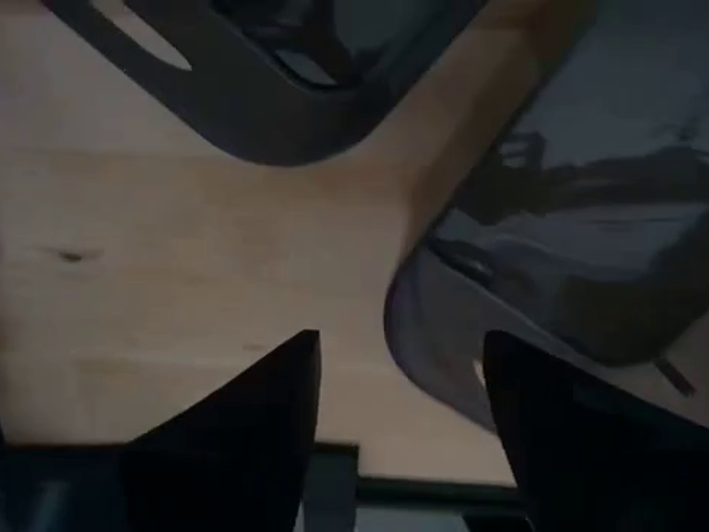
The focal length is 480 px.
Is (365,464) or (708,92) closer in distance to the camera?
(708,92)

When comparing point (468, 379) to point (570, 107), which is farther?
point (468, 379)

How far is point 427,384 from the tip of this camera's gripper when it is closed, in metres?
0.111

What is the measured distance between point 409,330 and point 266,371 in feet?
0.422

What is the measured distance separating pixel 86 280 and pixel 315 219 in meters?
0.104

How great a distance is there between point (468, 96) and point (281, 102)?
0.214 feet

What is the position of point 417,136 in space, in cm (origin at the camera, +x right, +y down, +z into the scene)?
(2.3, -4.7, 17.4)

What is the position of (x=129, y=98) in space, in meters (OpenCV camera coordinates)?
(-0.082, -0.061, 0.176)

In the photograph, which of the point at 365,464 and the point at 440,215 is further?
the point at 365,464

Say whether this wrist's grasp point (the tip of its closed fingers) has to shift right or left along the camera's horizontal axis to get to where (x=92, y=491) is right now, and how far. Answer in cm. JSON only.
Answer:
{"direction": "left", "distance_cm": 3.1}

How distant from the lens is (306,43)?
159 mm

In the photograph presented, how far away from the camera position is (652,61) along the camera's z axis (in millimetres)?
159

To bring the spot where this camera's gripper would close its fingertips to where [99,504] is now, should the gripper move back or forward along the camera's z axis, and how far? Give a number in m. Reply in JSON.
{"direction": "back", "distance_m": 0.075}

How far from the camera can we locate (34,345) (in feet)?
0.721

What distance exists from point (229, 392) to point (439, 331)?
0.465 feet

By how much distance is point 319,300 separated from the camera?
0.202 m

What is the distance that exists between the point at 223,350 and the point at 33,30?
0.140 m

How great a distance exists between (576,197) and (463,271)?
0.051m

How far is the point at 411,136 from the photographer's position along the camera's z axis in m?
0.174

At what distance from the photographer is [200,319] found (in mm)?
209

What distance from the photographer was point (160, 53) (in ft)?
0.540

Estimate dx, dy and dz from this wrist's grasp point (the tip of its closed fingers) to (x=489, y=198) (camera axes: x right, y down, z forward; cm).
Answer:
(3.9, -4.5, 7.0)

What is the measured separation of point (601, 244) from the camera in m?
0.183

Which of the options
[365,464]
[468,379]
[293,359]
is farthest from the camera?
[365,464]

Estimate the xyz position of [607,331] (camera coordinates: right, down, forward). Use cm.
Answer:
(10.6, 2.8, 19.7)

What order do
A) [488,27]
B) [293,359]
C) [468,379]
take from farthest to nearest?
1. [468,379]
2. [488,27]
3. [293,359]

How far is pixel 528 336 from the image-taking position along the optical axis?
0.656ft
